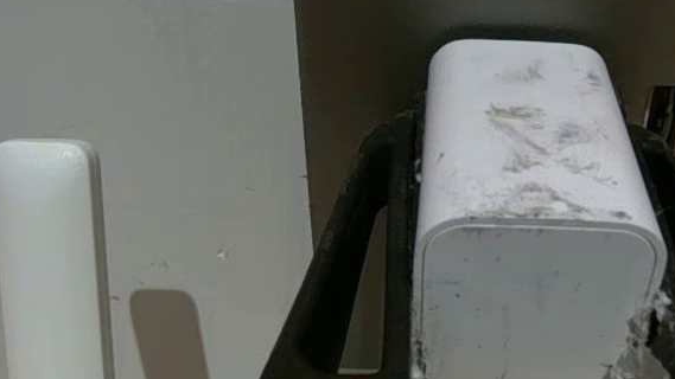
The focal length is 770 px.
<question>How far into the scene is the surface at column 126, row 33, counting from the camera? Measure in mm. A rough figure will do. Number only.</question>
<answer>134</answer>
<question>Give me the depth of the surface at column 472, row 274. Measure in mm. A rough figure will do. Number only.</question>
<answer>89</answer>
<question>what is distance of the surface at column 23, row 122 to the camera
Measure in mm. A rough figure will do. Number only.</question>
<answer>146</answer>
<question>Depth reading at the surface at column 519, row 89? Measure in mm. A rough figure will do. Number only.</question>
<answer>105</answer>
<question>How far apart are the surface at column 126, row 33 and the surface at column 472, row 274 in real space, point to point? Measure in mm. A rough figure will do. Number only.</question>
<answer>77</answer>
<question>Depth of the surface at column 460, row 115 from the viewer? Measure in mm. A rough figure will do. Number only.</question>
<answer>101</answer>
